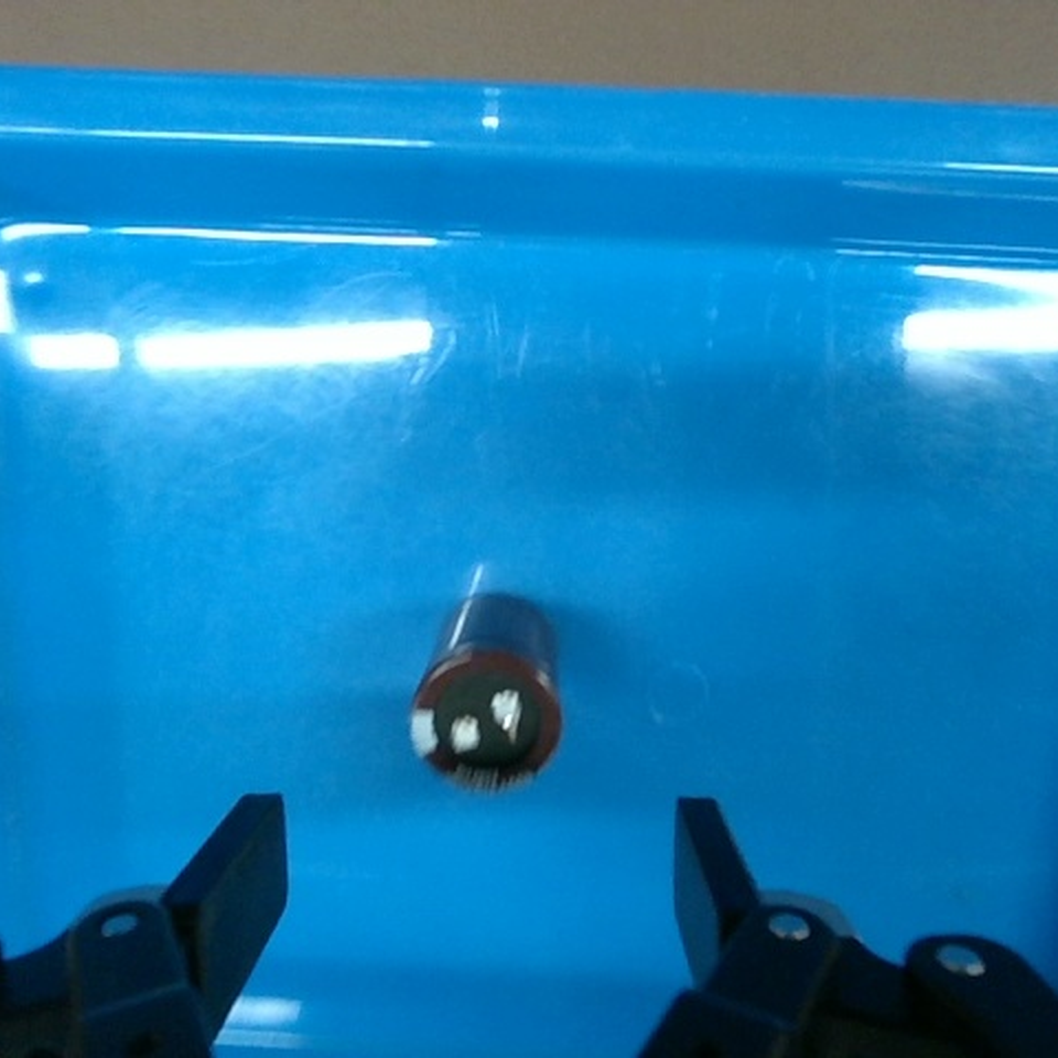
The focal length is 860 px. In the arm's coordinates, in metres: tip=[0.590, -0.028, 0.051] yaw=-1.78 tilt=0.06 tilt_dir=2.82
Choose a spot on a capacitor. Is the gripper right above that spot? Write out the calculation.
Capacitor: pixel (488, 693)
Going straight down, the gripper lands at: (493, 749)
Gap right in the picture ≈ 0.003 m
Gap up in the picture ≈ 0.031 m
Picture right, in the arm's axes = (cos(yaw), sin(yaw)) = (cos(-1.78), sin(-1.78)) = (-0.208, -0.978)
Picture up, in the arm's axes = (-sin(yaw), cos(yaw)) = (0.978, -0.208)
Move = gap right · picture right + gap up · picture up = 0.003 · (-0.208, -0.978) + 0.031 · (0.978, -0.208) = (0.030, -0.009) m
New position = tip + move = (0.590, -0.028) + (0.030, -0.009) = (0.620, -0.037) m
Length of the move = √(0.030² + (-0.009)²) = 0.031 m
Lined up (within 0.02 m)? 0.031 ≥ 0.02, so no
